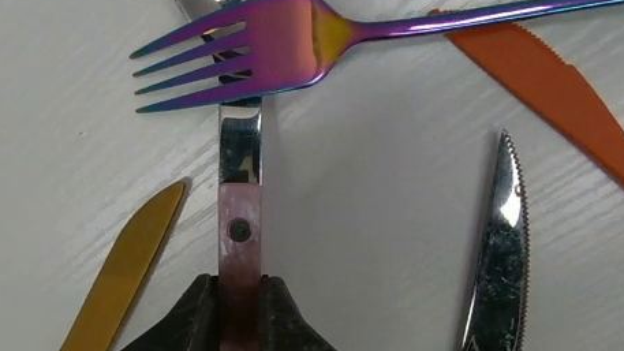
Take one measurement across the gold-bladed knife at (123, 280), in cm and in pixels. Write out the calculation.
True size ≈ 1.3 cm
Edges: (102, 269), (139, 288)
Apparent size = √((139 - 102)² + (288 - 269)²) = 42 px
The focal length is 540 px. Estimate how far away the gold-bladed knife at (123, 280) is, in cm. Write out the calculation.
Depth = focal length × true size / apparent size = 540 × 1.3 / 42 = 16.7 cm
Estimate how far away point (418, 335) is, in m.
0.15
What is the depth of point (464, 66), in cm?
13.5
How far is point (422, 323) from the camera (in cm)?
15.4
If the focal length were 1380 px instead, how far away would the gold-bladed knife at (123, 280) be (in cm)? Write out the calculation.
Depth = focal length × true size / apparent size = 1380 × 1.3 / 42 = 42.7 cm
